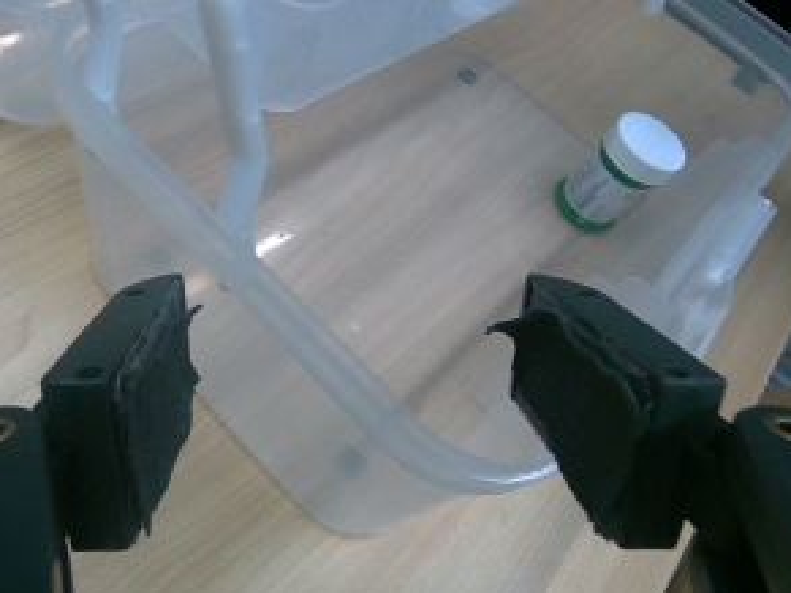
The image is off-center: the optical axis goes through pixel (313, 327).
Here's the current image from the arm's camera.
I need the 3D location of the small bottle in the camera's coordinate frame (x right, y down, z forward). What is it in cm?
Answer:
16.5, -8.5, 29.7
